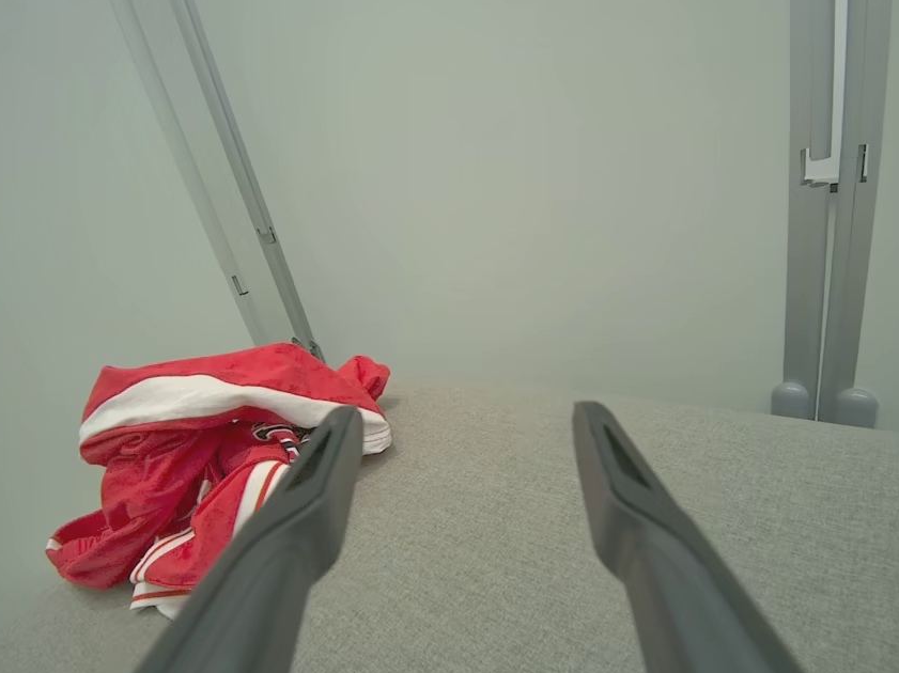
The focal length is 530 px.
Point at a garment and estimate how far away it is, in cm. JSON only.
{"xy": [198, 423], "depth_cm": 34.5}
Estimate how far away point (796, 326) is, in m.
0.60
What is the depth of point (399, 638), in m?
0.27
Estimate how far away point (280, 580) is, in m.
0.07
